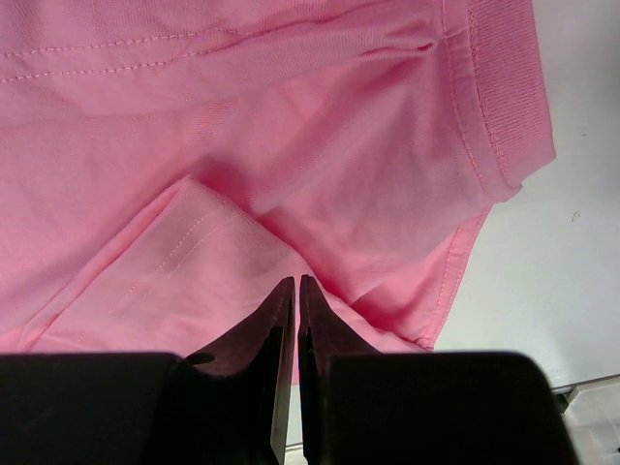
<question>How far does pixel [531, 237] sit from pixel [278, 273]? (in millimetres) Answer in JSON.</question>
<answer>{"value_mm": 135}</answer>
<question>What depth would a depth sensor at the camera report for pixel [530, 234]? (in millimetres) Answer in JSON.</question>
<answer>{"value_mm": 197}</answer>
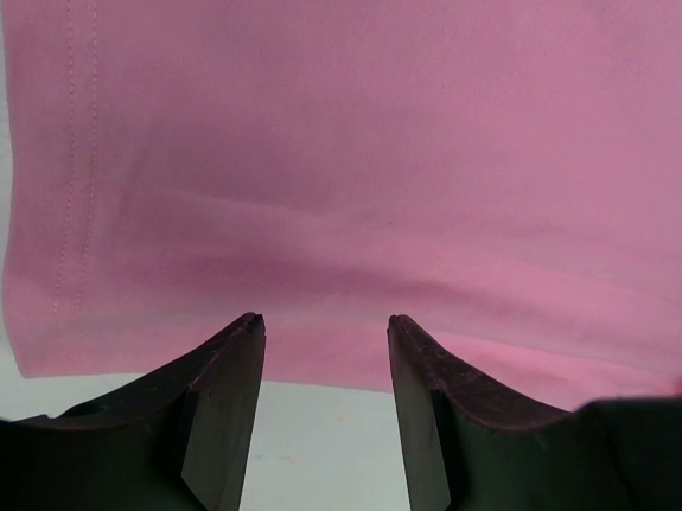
<question>How far does pixel [115, 216] sit from pixel [635, 106]? (in millimetres) Answer in JSON.</question>
<answer>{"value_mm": 209}</answer>
<question>What depth would a depth sensor at the camera report for pixel [371, 123]? (in millimetres) Answer in JSON.</question>
<answer>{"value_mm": 169}</answer>
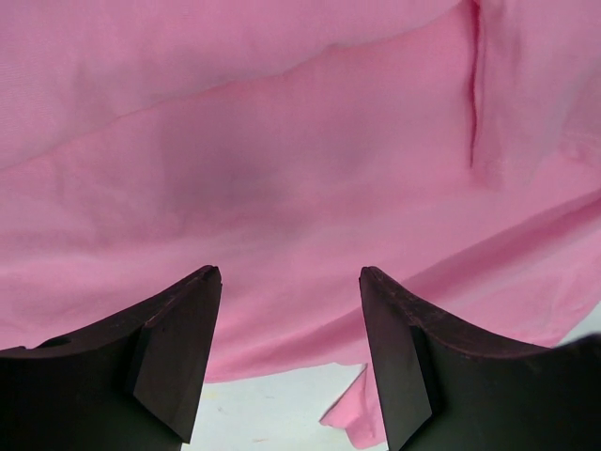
<question>How far does pixel [138, 60] sit from pixel [38, 72]? (in millimetres) Answer in JSON.</question>
<answer>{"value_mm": 31}</answer>
<question>What depth would a depth sensor at the camera report for pixel [108, 271]? (in millimetres) Answer in JSON.</question>
<answer>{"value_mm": 167}</answer>
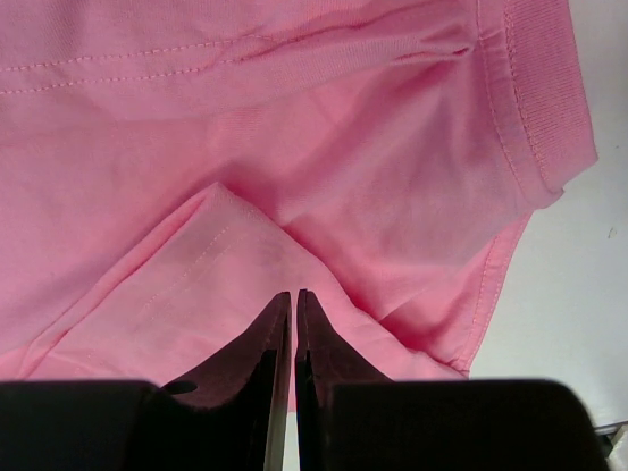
<question>How far does pixel [91, 336] sit from pixel [23, 148]? (in millimetres) Answer in JSON.</question>
<answer>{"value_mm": 87}</answer>
<question>What depth would a depth sensor at the camera report for pixel [91, 336]? (in millimetres) Answer in JSON.</question>
<answer>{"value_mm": 190}</answer>
